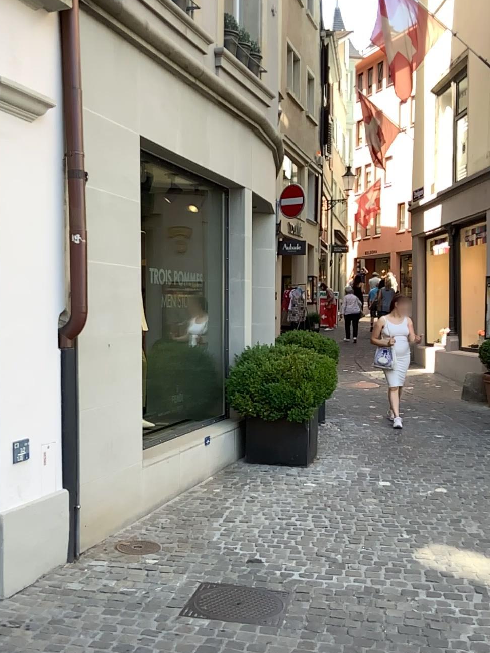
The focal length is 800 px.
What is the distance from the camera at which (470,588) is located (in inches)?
173

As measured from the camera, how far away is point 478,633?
12.5 ft

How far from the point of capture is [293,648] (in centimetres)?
357

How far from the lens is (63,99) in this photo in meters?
4.63

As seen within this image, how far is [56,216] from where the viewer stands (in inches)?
183

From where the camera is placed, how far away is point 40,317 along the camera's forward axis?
4.49 meters

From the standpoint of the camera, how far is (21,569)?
424cm

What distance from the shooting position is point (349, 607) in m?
4.08
